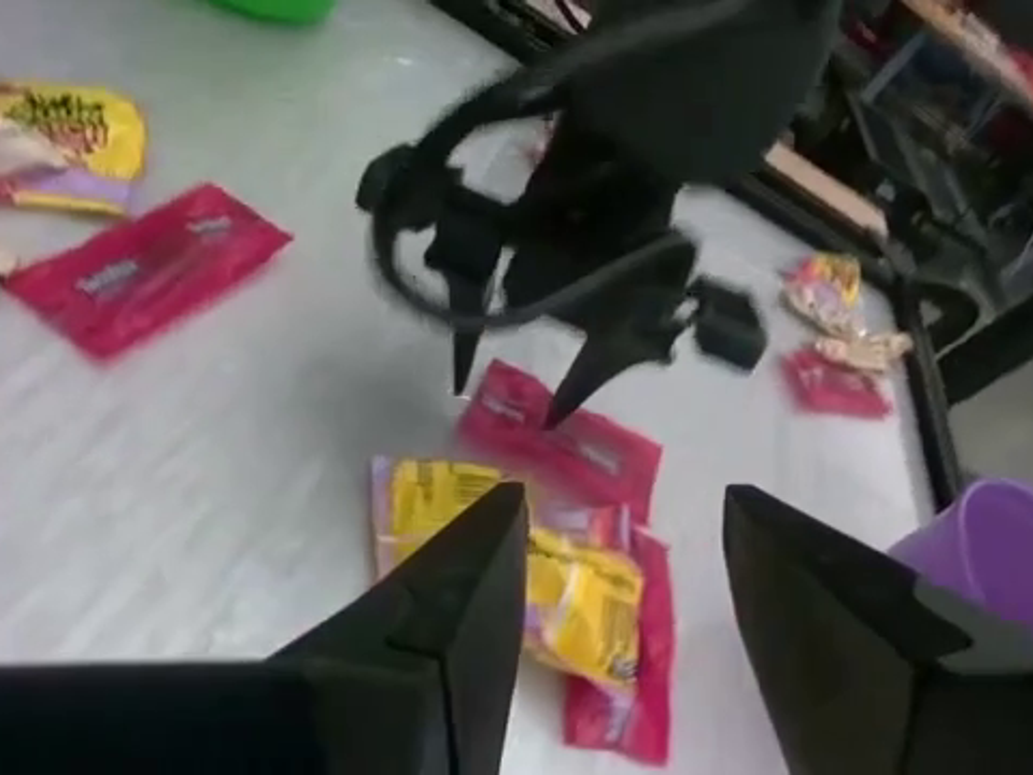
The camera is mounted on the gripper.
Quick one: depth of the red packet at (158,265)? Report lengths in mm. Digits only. 309
